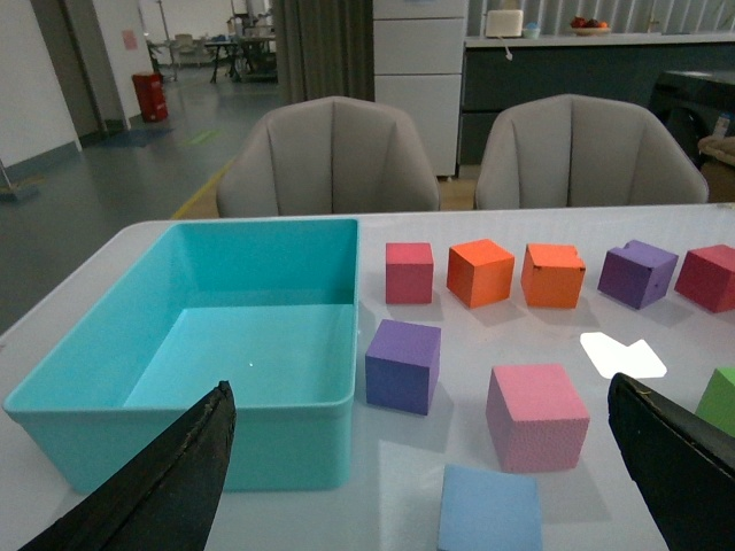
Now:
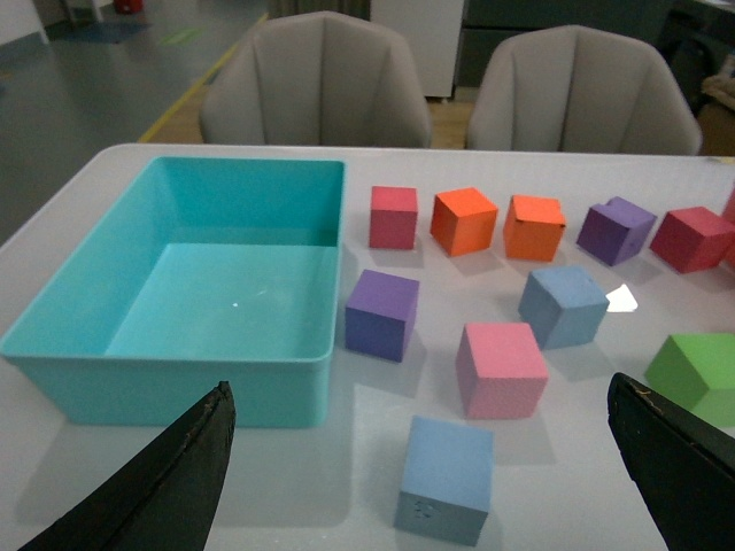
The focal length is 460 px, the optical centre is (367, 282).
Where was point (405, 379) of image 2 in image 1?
[433, 433]
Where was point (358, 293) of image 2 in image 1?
[378, 342]
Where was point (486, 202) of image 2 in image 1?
[501, 251]
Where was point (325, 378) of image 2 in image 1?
[347, 426]
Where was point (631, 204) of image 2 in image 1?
[649, 246]
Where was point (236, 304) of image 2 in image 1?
[252, 364]
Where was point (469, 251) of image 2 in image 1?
[488, 302]
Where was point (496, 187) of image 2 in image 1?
[510, 241]
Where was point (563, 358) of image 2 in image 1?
[601, 404]
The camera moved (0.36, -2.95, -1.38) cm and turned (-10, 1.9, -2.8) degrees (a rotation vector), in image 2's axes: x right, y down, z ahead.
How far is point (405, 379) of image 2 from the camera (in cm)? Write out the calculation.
Same point in image 1: (433, 433)
Lens distortion: small
With the camera's turn undone = (433, 433) rotated by (10, -1.9, 2.8) degrees = (410, 350)
Shift in y = 350 - 379 = -29 px
Pixels from centre = 350 - 282 = 68 px
Depth = (focal length × move down - pixels from centre × move ahead) / shift = (460 × (-2.95) - 68 × (-1.38)) / (-29) = (-1357 - (-93.84)) / (-29) = -1263.16 / (-29) = 43.6 cm
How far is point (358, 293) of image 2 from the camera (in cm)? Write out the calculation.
Same point in image 1: (378, 342)
Lens distortion: small
With the camera's turn undone = (378, 342) rotated by (10, -1.9, 2.8) degrees = (362, 261)
Shift in y = 261 - 293 = -32 px
Pixels from centre = 261 - 282 = -21 px
Depth = (focal length × move down - pixels from centre × move ahead) / shift = (460 × (-2.95) - (-21) × (-1.38)) / (-32) = (-1357 - 28.98) / (-32) = -1385.98 / (-32) = 43.3 cm
